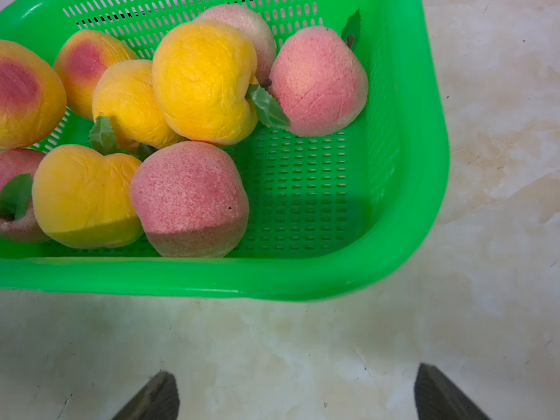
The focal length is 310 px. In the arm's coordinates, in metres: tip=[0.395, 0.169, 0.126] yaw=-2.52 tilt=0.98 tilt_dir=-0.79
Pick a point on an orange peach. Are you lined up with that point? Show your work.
Orange peach: pixel (92, 50)
Spot straight below the gripper: (338, 392)
Offset right in the picture ≈ -0.191 m
Offset up in the picture ≈ 0.241 m
Picture right, in the arm's axes = (cos(yaw), sin(yaw)) = (cos(-2.52), sin(-2.52)) = (-0.813, -0.582)
Picture up, in the arm's axes = (-sin(yaw), cos(yaw)) = (0.582, -0.813)
Move = offset right × picture right + offset up × picture up = -0.191 × (-0.813, -0.582) + 0.241 × (0.582, -0.813) = (0.296, -0.085) m
Target = tip + move = (0.395, 0.169) + (0.296, -0.085) = (0.691, 0.084) m
Distance to move = √(0.296² + (-0.085)²) = 0.308 m
Lined up (within 0.02 m)? 0.308 ≥ 0.02, so no
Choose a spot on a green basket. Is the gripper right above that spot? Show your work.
Green basket: pixel (346, 193)
Spot straight below the gripper: (338, 392)
Offset right in the picture ≈ 0.013 m
Offset up in the picture ≈ 0.127 m
Picture right, in the arm's axes = (cos(yaw), sin(yaw)) = (cos(-2.52), sin(-2.52)) = (-0.813, -0.582)
Picture up, in the arm's axes = (-sin(yaw), cos(yaw)) = (0.582, -0.813)
Move = offset right × picture right + offset up × picture up = 0.013 × (-0.813, -0.582) + 0.127 × (0.582, -0.813) = (0.063, -0.111) m
Target = tip + move = (0.395, 0.169) + (0.063, -0.111) = (0.458, 0.058) m
Distance to move = √(0.063² + (-0.111)²) = 0.128 m
Lined up (within 0.02 m)? 0.128 ≥ 0.02, so no
